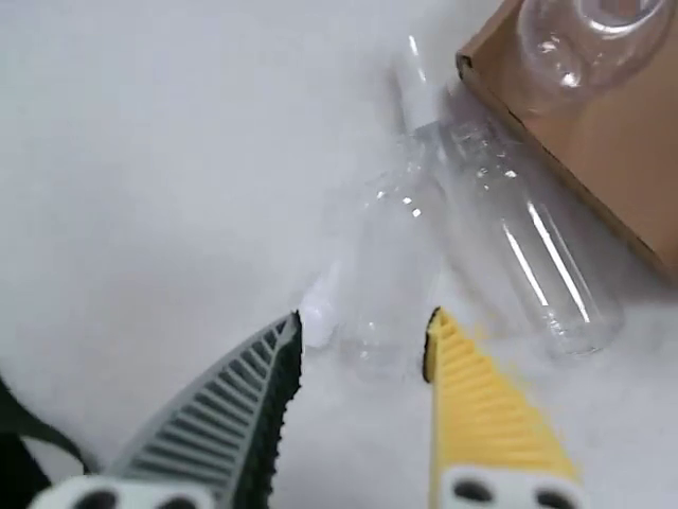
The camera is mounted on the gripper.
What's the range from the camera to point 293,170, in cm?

25.8 centimeters

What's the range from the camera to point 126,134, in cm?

28.2 centimeters

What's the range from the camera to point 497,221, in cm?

23.6 centimeters

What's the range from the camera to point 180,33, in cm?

26.5 centimeters

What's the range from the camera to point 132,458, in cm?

8.3 centimeters

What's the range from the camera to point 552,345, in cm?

23.9 centimeters

